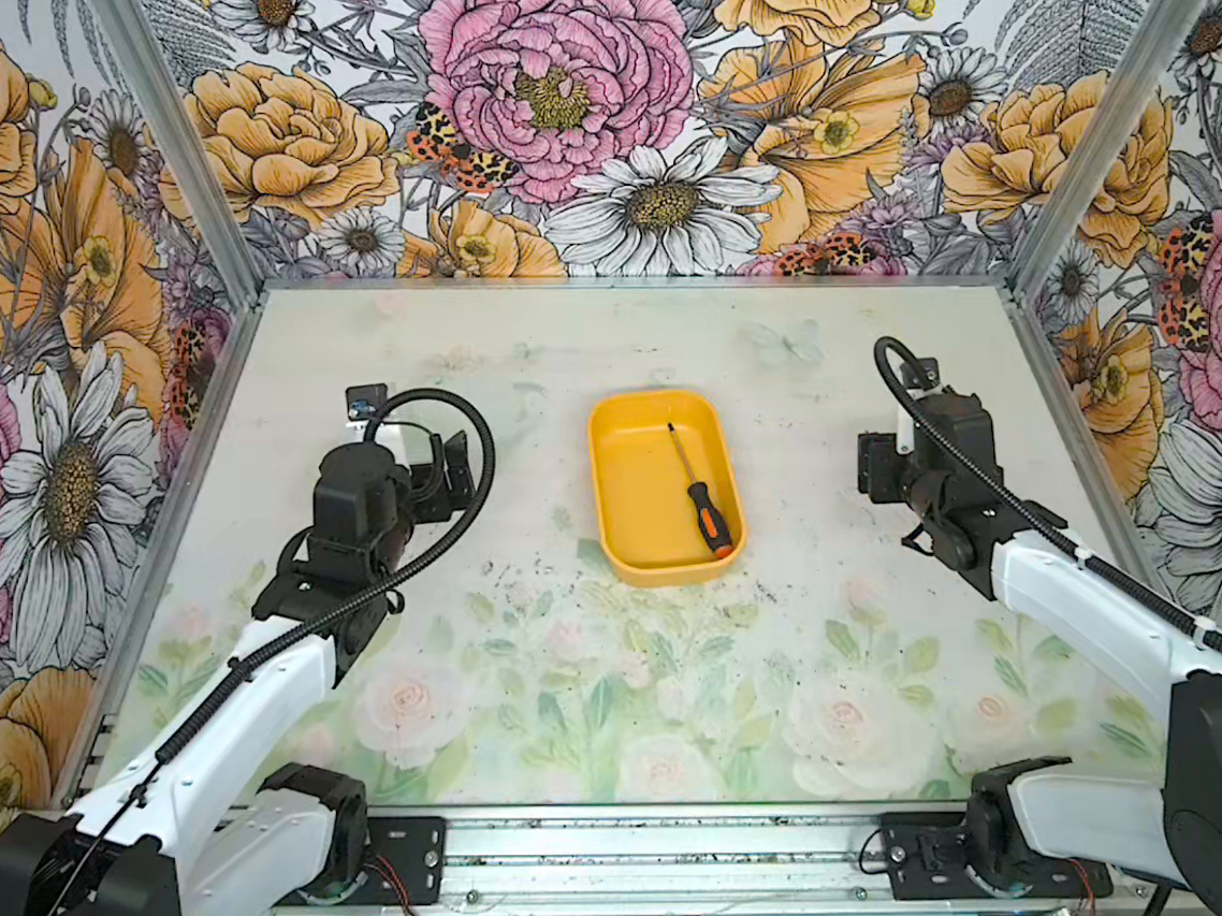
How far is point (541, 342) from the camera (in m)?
1.17
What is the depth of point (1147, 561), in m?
1.00
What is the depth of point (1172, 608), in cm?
50.0
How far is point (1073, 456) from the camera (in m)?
1.07
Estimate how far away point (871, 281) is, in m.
1.29
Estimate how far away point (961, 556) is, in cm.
64.6
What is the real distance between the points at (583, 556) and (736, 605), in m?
0.18
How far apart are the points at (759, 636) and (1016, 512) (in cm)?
37.8
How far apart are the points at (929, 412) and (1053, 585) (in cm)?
17.4
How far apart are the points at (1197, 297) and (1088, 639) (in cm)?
57.6
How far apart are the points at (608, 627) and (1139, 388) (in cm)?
72.9
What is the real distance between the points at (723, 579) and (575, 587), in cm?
17.0
